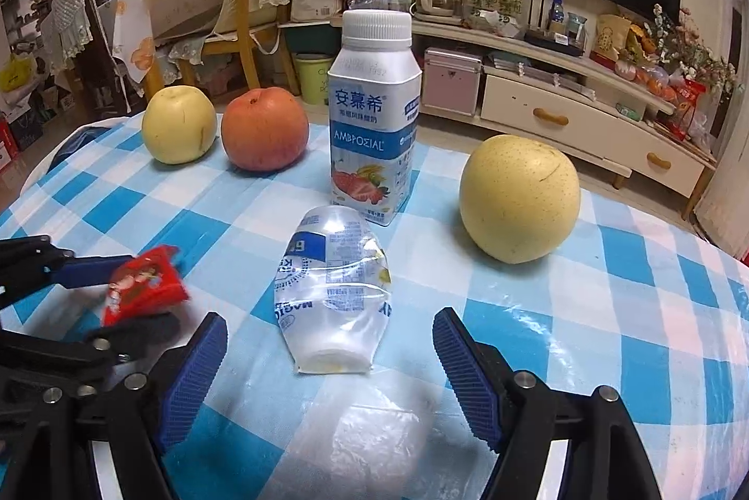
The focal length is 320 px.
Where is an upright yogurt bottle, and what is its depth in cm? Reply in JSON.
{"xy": [376, 119], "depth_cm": 16.9}
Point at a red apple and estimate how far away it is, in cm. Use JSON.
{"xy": [265, 130], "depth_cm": 23.9}
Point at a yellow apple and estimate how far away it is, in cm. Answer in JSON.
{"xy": [180, 125], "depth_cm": 26.2}
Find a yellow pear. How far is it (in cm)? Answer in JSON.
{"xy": [520, 198], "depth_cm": 14.6}
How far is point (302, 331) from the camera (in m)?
0.139
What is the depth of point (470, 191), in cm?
17.6
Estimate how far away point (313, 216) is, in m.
0.181
